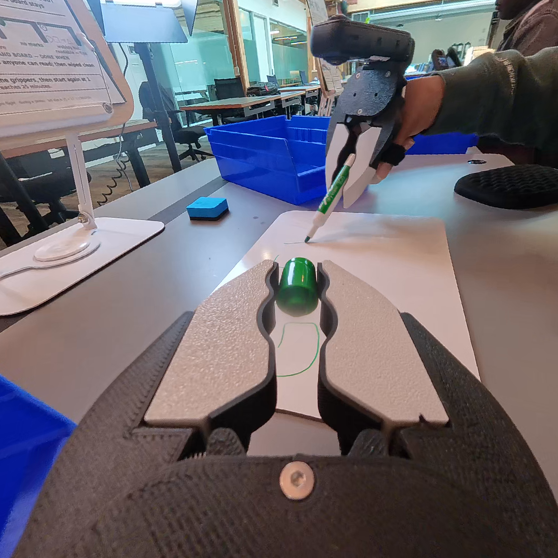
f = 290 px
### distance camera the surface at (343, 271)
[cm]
Roughly 11.6 centimetres from the viewpoint.

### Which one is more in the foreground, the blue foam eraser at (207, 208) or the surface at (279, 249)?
It's the surface at (279, 249).

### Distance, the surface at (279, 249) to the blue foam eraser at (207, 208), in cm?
Roughly 15.9 centimetres in a straight line.

